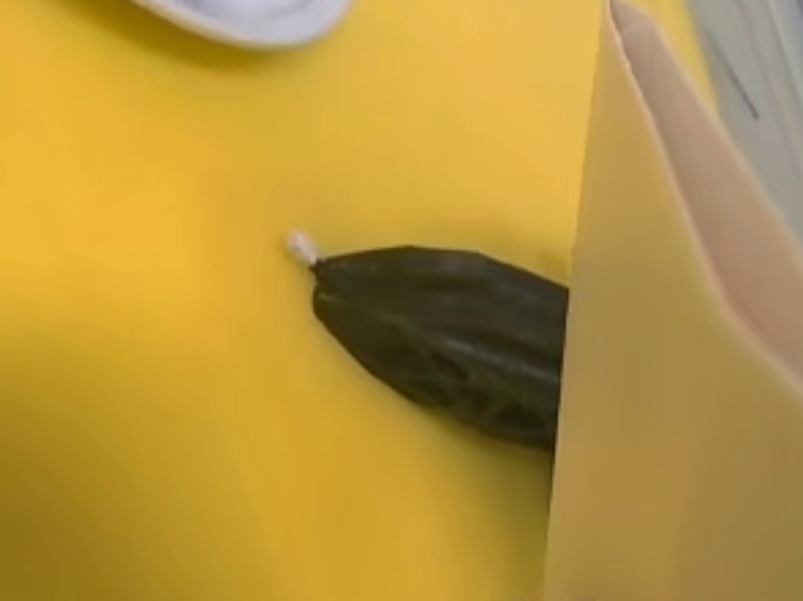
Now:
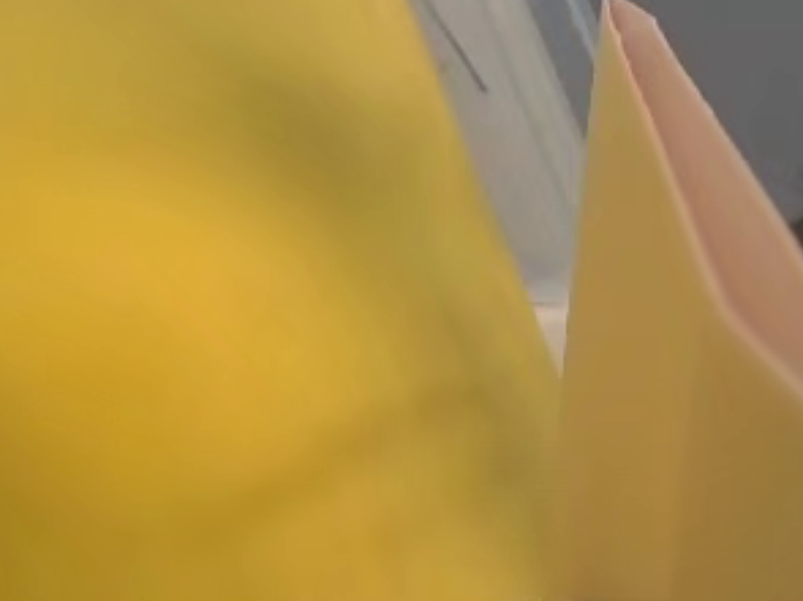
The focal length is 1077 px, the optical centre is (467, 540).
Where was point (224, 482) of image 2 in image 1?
hidden
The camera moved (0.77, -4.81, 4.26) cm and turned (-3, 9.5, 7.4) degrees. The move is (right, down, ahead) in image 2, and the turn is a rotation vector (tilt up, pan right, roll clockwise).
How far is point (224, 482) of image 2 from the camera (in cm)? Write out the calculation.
In image 1: hidden, so can't triangulate
Depth by eye ~ 19.6 cm
